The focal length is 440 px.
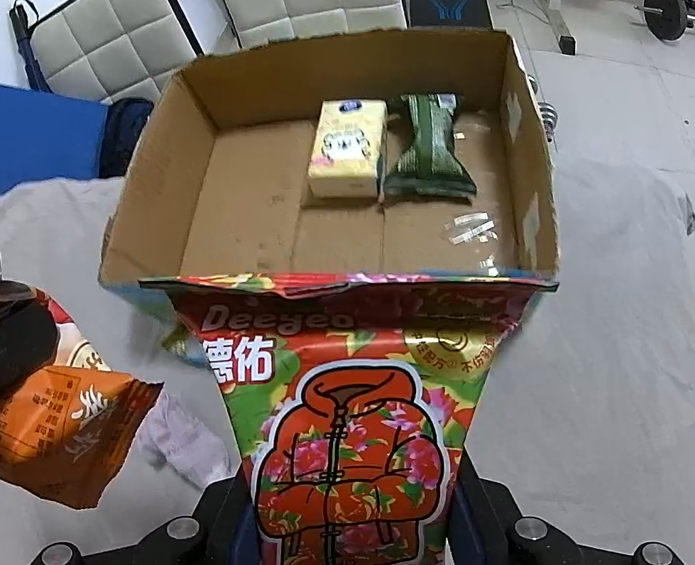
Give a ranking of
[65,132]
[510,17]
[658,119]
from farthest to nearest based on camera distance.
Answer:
[510,17] → [658,119] → [65,132]

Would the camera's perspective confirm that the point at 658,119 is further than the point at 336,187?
Yes

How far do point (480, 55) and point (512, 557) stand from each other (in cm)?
39.8

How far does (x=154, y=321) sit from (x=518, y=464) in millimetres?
353

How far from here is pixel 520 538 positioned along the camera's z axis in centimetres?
6.7

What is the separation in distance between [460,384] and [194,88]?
0.436m

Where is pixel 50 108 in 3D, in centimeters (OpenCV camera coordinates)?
(-64.9, -40.6, 74.2)

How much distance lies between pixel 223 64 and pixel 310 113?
10.8 cm

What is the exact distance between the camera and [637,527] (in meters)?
0.254

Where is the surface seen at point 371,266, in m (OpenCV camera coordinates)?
(0.020, -0.014, 0.373)

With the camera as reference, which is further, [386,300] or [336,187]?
[336,187]

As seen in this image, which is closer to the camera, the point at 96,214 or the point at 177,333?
the point at 177,333

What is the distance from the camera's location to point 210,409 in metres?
0.353

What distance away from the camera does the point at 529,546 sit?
6.4 cm

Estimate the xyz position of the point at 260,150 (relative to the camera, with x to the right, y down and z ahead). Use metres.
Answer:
(-0.092, -0.143, 0.448)

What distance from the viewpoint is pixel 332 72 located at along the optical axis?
1.283ft

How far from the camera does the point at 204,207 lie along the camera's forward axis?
434 mm

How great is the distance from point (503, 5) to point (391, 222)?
1827 millimetres

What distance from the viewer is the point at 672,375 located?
0.291 meters

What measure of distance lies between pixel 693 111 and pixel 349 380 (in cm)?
190.9

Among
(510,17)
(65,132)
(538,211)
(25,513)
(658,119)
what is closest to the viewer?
(538,211)

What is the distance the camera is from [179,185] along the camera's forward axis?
1.344 feet

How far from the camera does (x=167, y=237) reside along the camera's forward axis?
389 millimetres
